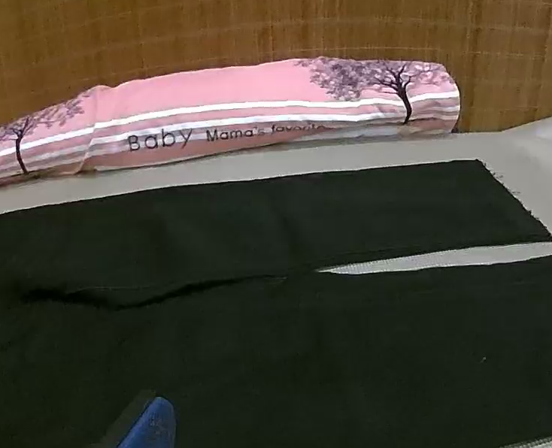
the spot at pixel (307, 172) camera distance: 58.3 cm
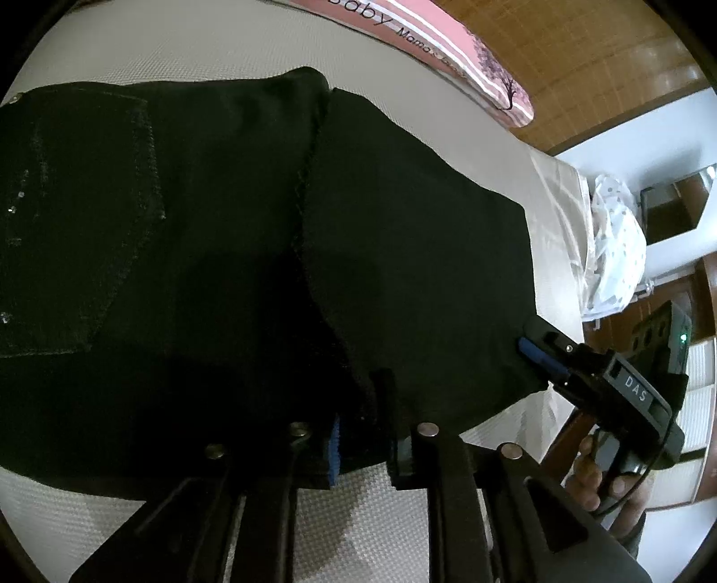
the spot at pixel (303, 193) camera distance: 12.3 cm
